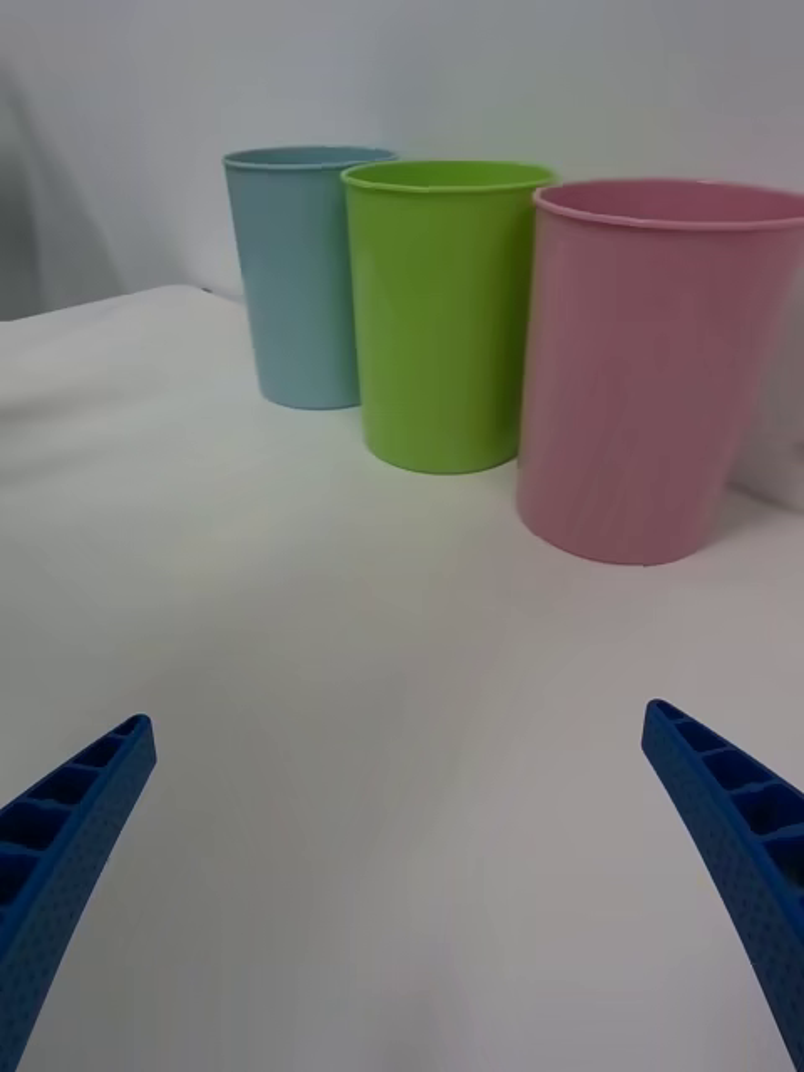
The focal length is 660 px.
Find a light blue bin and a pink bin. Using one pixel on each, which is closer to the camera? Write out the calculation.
Light blue bin: pixel (288, 221), depth ≈ 55.2 cm
Pink bin: pixel (649, 337), depth ≈ 36.5 cm
Compare the depths: 36.5 < 55.2
Closer to the camera: pink bin
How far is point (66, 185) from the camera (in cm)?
124.1
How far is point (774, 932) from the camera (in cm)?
8.6
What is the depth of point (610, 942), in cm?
26.1
